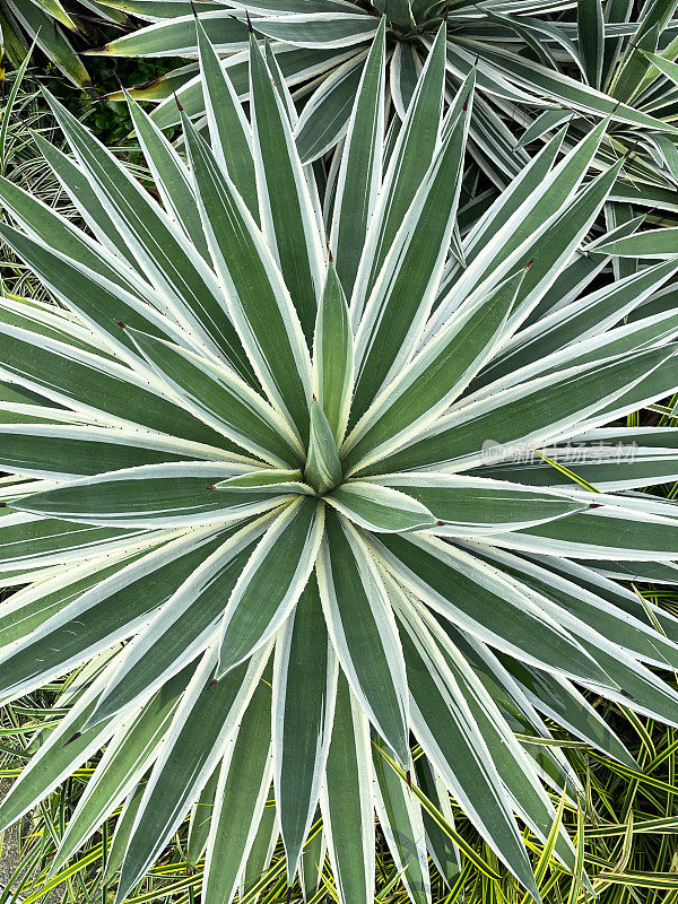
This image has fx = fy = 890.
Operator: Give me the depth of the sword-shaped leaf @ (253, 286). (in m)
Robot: 1.161 m
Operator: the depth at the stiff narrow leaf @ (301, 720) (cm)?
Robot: 111.9 cm
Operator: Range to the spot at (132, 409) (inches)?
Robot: 47.7 in
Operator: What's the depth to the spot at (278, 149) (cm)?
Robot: 124.9 cm
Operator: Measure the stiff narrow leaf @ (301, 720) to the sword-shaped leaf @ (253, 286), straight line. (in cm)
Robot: 56.1 cm
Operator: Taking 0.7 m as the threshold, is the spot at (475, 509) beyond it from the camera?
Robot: yes
